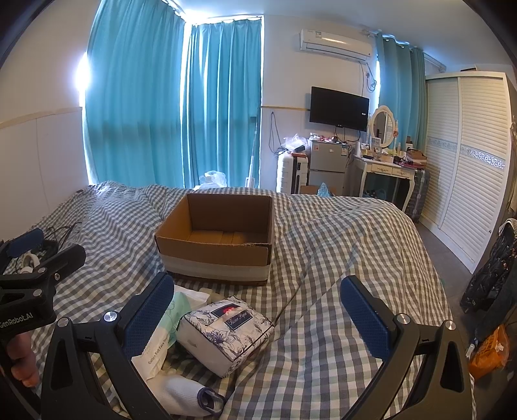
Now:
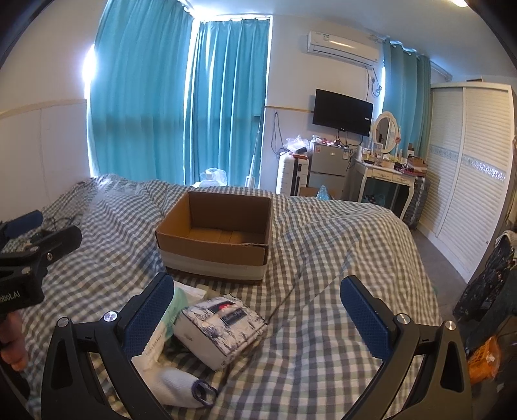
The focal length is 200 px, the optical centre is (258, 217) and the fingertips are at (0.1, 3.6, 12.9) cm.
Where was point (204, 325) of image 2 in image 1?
[208, 330]
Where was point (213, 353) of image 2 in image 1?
[219, 359]
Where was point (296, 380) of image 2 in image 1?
[306, 383]
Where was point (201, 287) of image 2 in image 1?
[204, 290]
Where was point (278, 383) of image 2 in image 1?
[288, 387]
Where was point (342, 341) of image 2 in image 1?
[353, 340]
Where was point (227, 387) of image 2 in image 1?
[235, 393]
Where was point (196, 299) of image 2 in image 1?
[199, 303]
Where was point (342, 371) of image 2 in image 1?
[355, 371]
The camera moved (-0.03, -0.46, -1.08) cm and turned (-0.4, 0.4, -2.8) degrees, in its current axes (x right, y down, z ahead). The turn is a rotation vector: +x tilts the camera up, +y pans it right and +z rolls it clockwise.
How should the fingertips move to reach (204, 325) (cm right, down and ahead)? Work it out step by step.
Match in image 1: (208, 330)
Lens distortion: too large to triangulate
Depth ≈ 21.2 cm
Right of the camera ≈ -6.6 cm
Down from the camera ≈ 13.1 cm
Offset = (right, down, depth) − fingertips = (-6.6, 13.1, 21.2) − (0.1, 3.6, 12.9) = (-6.7, 9.5, 8.3) cm
Between the fingers? no
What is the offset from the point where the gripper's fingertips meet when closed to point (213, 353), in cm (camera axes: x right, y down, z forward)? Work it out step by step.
Match in image 1: (219, 359)
Lens distortion: too large to triangulate
Depth ≈ 19.3 cm
Right of the camera ≈ -5.3 cm
Down from the camera ≈ 16.3 cm
Offset = (right, down, depth) − fingertips = (-5.3, 16.3, 19.3) − (0.1, 3.6, 12.9) = (-5.4, 12.7, 6.4) cm
Between the fingers? no
